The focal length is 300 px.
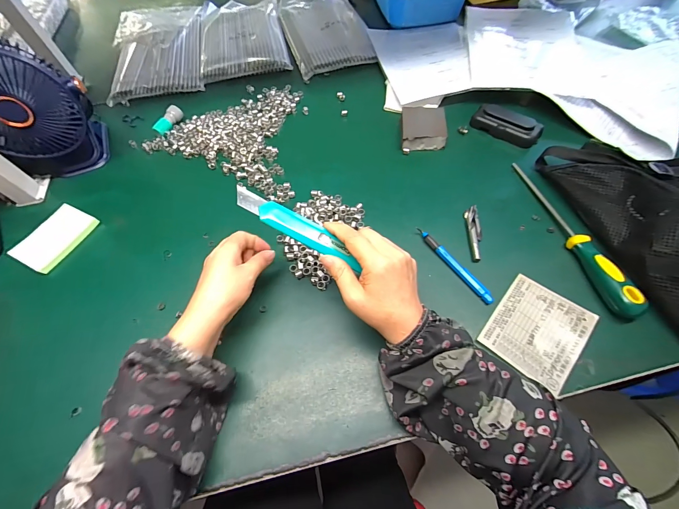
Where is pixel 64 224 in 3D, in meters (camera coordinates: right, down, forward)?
(-0.399, -0.043, 0.439)

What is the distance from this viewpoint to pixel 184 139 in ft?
1.743

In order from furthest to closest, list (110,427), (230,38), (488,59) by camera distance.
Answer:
(230,38)
(488,59)
(110,427)

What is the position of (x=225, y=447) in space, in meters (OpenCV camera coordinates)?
(-0.112, 0.190, 0.297)

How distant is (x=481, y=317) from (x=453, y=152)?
286 millimetres

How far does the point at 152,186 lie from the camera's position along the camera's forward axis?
1.626 feet

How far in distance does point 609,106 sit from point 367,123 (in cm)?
40.2

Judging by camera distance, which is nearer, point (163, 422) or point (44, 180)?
point (163, 422)

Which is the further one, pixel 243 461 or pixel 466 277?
pixel 466 277

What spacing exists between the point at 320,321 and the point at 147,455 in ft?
0.632

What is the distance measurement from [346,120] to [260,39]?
1.059 ft

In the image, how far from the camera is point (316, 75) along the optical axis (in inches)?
24.45

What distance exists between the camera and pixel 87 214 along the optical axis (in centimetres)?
45.1

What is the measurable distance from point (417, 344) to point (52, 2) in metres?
1.225

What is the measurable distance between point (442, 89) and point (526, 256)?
1.108 feet

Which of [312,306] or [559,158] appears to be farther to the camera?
[559,158]

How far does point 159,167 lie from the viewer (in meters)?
0.517

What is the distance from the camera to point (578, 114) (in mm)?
522

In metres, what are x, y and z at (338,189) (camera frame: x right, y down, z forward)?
(-0.001, -0.100, 0.464)

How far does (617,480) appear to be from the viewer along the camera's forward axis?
0.228 meters

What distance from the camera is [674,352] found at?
1.047ft

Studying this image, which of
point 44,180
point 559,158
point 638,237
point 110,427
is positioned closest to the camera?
point 110,427

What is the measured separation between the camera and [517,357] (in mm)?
326
